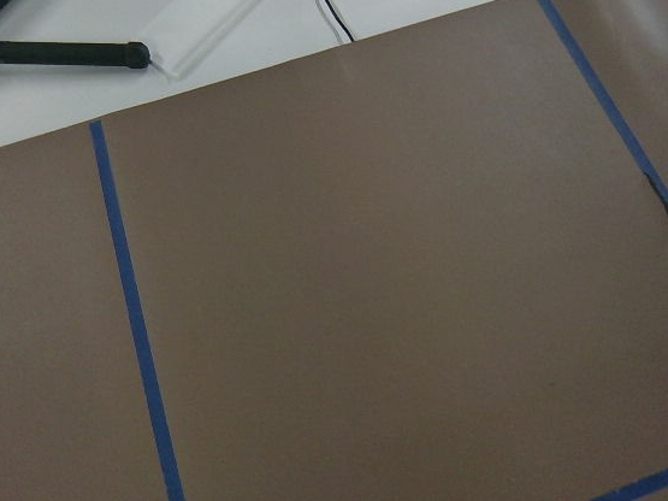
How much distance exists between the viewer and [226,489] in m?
0.37

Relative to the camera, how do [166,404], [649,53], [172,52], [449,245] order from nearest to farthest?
[166,404], [449,245], [649,53], [172,52]

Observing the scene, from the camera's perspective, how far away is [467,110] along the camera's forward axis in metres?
0.46

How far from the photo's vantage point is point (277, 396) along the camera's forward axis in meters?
0.39

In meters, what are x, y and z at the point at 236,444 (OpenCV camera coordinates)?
(-0.065, 0.130, 0.375)

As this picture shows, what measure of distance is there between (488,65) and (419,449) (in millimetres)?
314

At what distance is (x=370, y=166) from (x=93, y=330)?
0.785ft

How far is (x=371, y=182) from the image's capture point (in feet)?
1.44

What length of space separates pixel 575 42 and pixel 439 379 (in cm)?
31.3

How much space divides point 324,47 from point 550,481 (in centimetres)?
47.6

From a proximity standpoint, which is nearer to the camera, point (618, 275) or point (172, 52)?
point (618, 275)

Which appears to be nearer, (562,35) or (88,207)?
(88,207)

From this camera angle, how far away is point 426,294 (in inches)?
15.97

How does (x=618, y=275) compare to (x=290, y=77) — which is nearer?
(x=618, y=275)

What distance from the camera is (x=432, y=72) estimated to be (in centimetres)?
47.0

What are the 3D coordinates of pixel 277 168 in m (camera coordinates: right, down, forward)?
(-0.045, -0.065, 0.444)

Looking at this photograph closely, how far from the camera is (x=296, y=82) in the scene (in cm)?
47.1

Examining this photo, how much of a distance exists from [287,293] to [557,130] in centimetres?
25.3

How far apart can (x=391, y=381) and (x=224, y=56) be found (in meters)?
0.41

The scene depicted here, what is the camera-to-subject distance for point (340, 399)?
38.3 cm

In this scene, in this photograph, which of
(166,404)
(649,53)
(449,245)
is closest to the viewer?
(166,404)

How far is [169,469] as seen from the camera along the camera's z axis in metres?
0.37

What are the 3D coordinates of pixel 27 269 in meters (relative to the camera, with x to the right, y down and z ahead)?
(-0.230, 0.014, 0.423)
